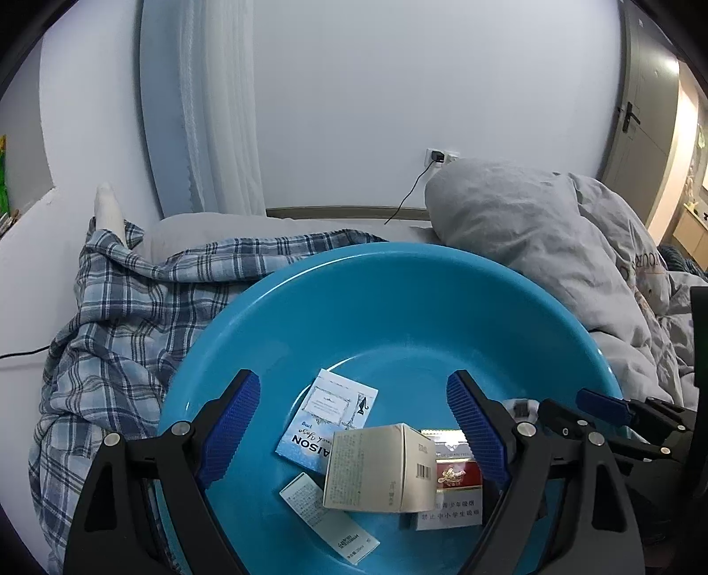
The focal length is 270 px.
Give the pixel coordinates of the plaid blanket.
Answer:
[115,310]

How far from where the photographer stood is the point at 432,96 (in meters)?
0.899

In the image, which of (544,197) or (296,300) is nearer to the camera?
(296,300)

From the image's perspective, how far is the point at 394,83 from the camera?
860 mm

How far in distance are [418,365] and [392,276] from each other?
0.312 ft

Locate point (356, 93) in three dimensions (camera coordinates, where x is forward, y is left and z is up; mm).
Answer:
(892, -13, 848)

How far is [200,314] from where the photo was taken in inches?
10.64

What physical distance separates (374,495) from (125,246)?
0.398m

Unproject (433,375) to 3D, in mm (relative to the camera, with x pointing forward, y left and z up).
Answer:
(259, -81, -78)

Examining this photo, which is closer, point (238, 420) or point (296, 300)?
point (238, 420)

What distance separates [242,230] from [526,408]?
16.39 inches

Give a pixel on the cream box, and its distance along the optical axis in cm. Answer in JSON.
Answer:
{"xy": [376, 469], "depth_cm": 14.0}

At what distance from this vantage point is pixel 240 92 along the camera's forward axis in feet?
1.775

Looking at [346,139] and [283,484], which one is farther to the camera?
[346,139]

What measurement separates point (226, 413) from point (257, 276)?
8.44 inches

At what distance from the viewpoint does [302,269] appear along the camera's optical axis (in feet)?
0.731

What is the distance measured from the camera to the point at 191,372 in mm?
152

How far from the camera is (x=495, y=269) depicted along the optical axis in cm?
23.3

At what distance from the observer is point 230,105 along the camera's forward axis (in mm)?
487

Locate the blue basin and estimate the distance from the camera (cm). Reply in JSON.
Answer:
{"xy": [398, 310], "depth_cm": 26.5}
